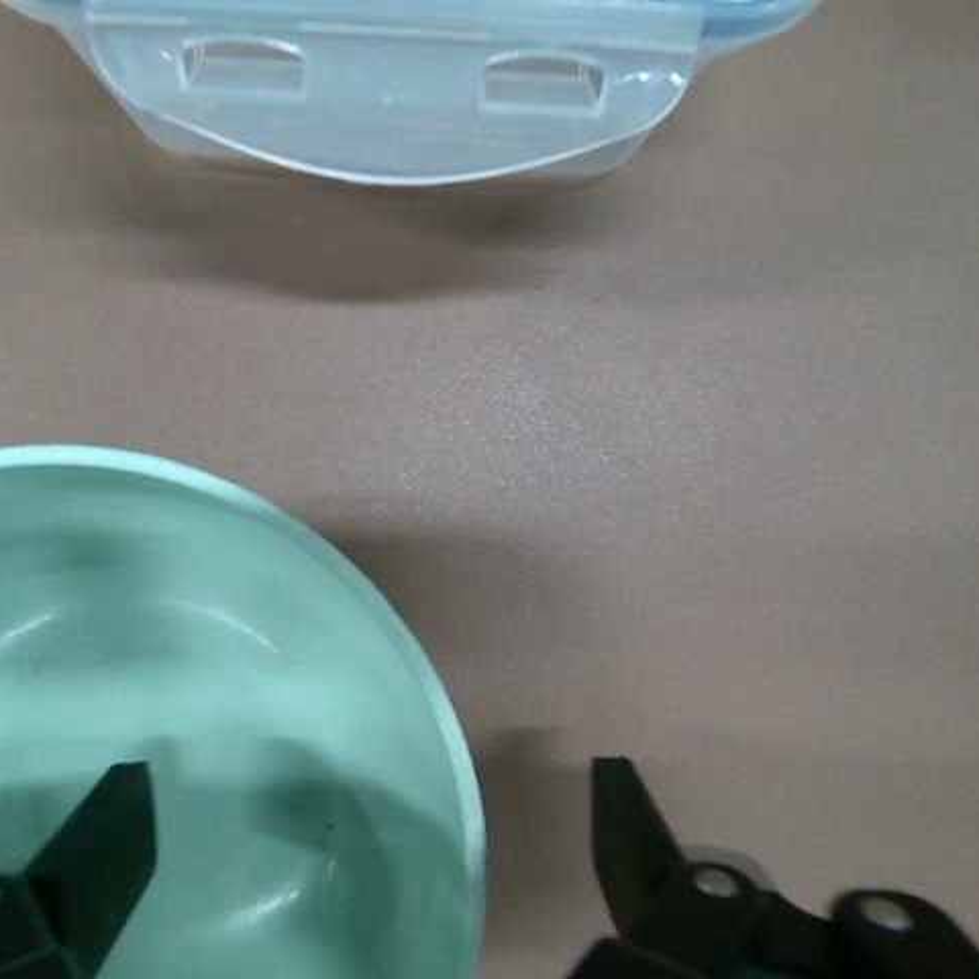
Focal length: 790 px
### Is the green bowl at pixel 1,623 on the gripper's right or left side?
Left

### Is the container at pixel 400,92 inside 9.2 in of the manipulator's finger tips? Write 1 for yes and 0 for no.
1

